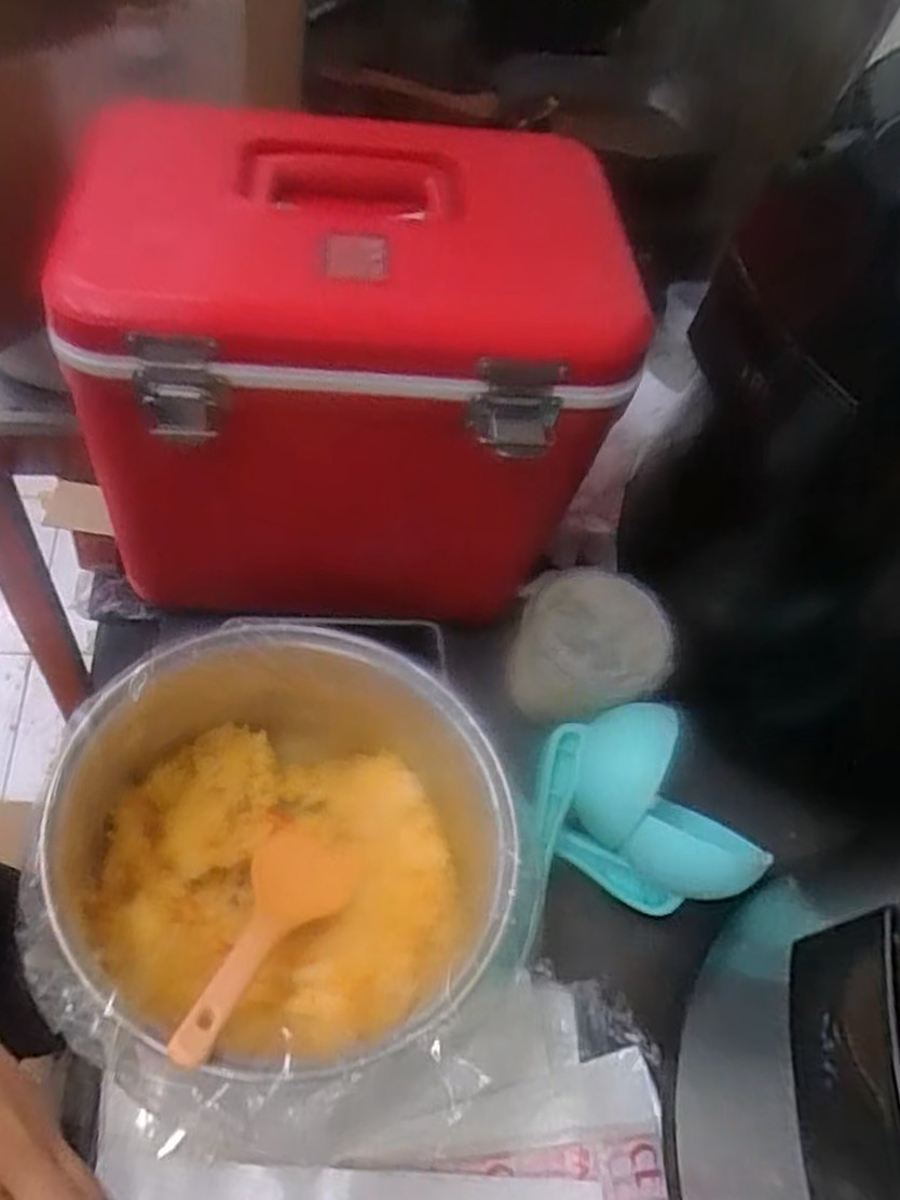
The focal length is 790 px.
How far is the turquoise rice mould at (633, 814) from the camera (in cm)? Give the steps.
Edges: (561, 725), (680, 907)
Actual span: about 14.1 cm
Span in the image = sqrt((680 - 561)^2 + (907 - 725)^2) = 217 px
Distance = focal length * actual span / span in the image = 790 * 14.1 / 217 = 51.3 cm
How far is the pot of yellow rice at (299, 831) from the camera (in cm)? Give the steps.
Edges: (35, 858), (521, 858)
Actual span: about 27.1 cm
Span in the image = 521 - 35 = 486 px
Distance = focal length * actual span / span in the image = 790 * 27.1 / 486 = 44.1 cm
